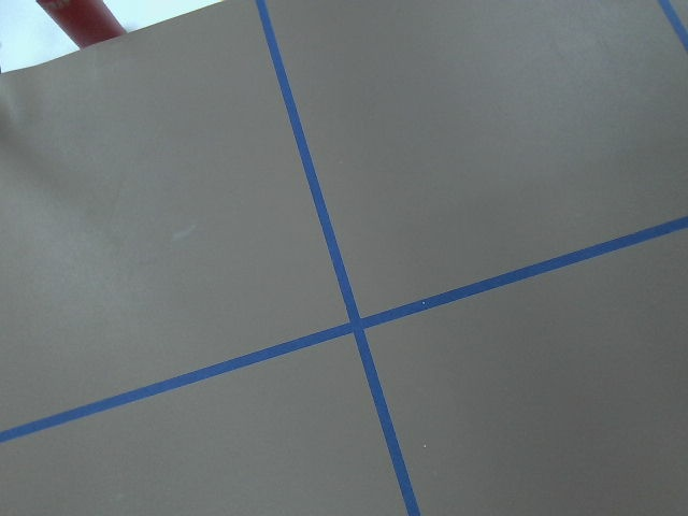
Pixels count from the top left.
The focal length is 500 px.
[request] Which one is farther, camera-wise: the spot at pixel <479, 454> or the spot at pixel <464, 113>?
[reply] The spot at pixel <464, 113>.
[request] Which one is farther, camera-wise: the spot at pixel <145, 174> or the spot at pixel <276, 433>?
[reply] The spot at pixel <145, 174>.
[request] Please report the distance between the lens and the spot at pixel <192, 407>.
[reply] Around 46.0 cm.
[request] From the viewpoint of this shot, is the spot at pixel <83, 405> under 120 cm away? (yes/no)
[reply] Yes.
